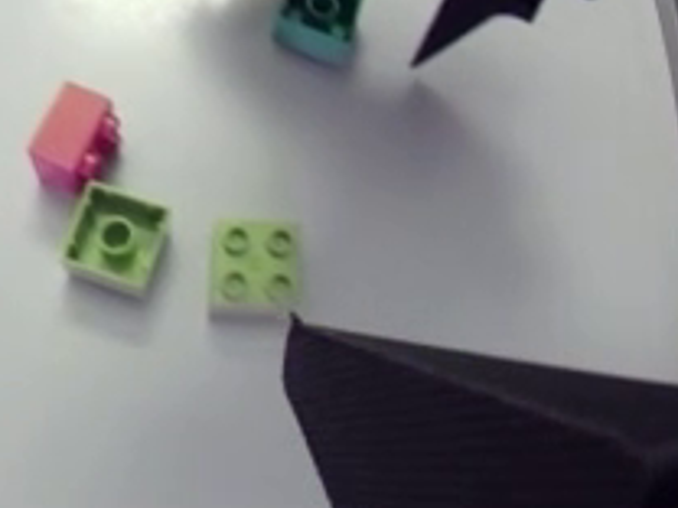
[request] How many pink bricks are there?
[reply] Just one
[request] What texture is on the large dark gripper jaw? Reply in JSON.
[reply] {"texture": "fine parallel ridges"}
[request] Is pixel <213, 454> or pixel <425, 11> the nearer one?
[reply] Pixel <213, 454>.
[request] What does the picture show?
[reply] Several colourful toy bricks lie on a pale surface, with the dark jaws of a gripper at the edges of the view.
